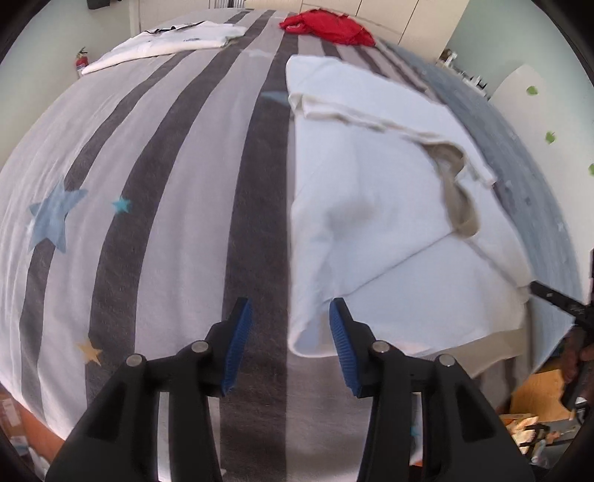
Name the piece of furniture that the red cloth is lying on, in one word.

Bed

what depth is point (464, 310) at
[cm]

15.6

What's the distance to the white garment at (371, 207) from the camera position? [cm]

17.0

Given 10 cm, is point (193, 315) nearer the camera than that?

no

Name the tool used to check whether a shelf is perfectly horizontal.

A spirit level

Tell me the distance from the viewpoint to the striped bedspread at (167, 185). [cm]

16.1

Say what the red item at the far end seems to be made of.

It seems to be made of fabric.

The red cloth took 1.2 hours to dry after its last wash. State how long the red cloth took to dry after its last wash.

It took 1.2 hours to dry.

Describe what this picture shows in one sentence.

A gripper with two black fingers with blue pads is held over a bed with a striped, star-patterned cover, where a white garment lies in front and a red cloth and another light-coloured cloth lie farther back.

